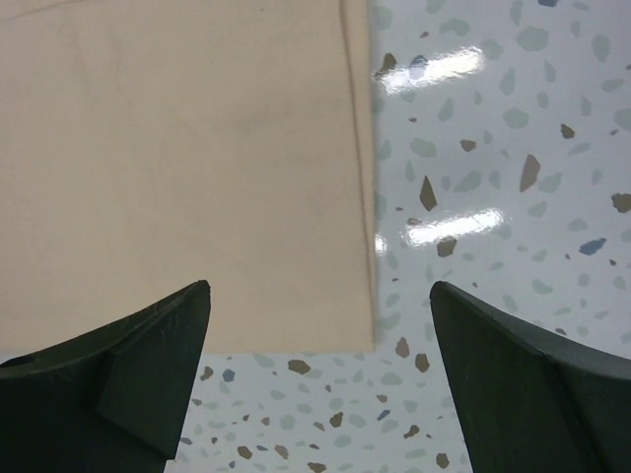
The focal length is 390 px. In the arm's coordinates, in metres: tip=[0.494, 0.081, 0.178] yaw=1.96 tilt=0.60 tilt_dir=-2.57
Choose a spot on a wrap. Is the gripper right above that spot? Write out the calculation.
Wrap: pixel (197, 168)
Going straight down, the gripper lands at: (347, 207)
Gap right in the picture ≈ -0.119 m
Gap up in the picture ≈ 0.028 m
Picture right, in the arm's axes = (cos(yaw), sin(yaw)) = (cos(1.96), sin(1.96)) = (-0.379, 0.925)
Picture up, in the arm's axes = (-sin(yaw), cos(yaw)) = (-0.925, -0.379)
Move = gap right * picture right + gap up * picture up = -0.119 * (-0.379, 0.925) + 0.028 * (-0.925, -0.379) = (0.019, -0.121) m
Target = tip + move = (0.494, 0.081) + (0.019, -0.121) = (0.513, -0.040) m
Distance to move = sqrt(0.019^2 + (-0.121)^2) = 0.122 m
Lined up (within 0.02 m)? 0.122 >= 0.02, so no
